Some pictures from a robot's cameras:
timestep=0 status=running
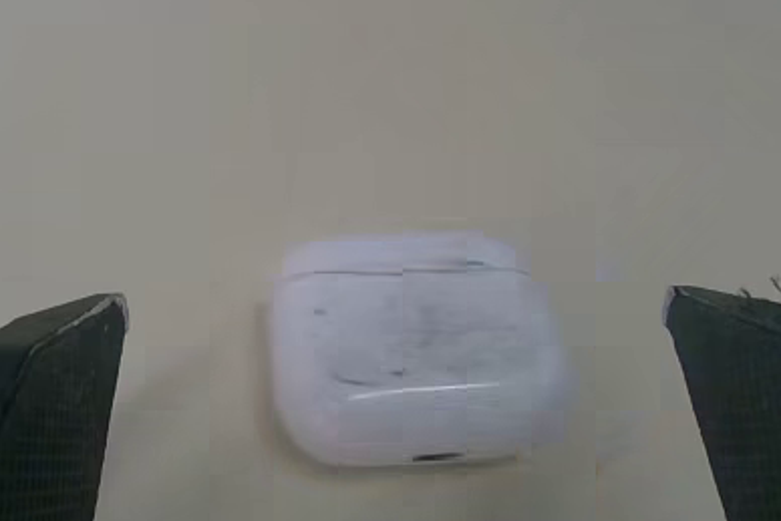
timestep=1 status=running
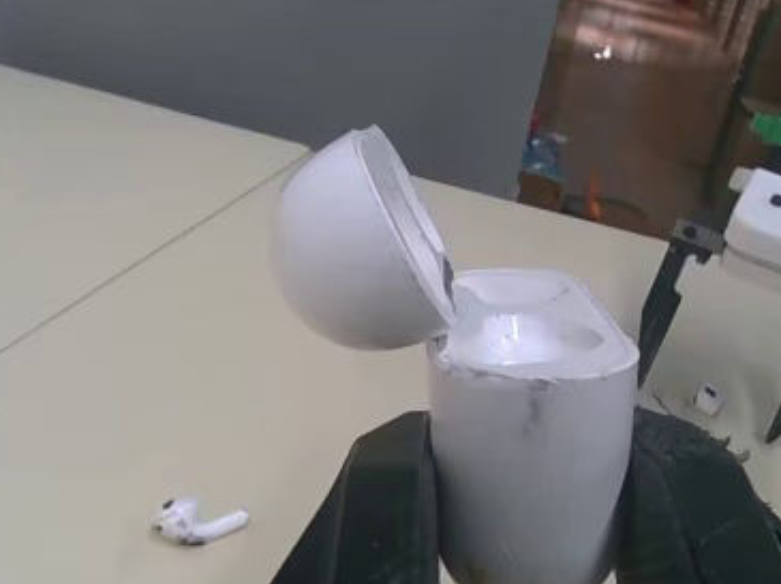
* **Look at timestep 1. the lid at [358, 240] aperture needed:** 1.6cm
